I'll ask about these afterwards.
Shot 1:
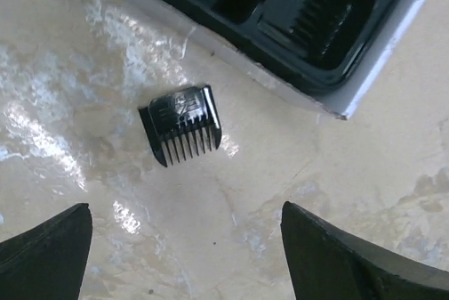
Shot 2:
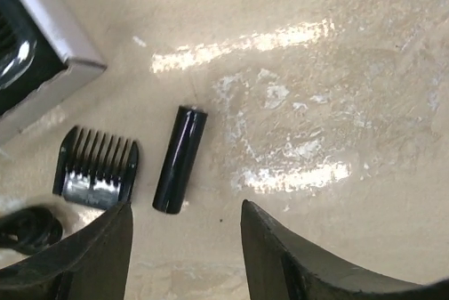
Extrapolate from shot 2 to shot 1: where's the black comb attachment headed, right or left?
Right

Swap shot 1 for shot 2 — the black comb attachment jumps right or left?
Left

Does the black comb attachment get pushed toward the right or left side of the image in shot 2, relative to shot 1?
Left

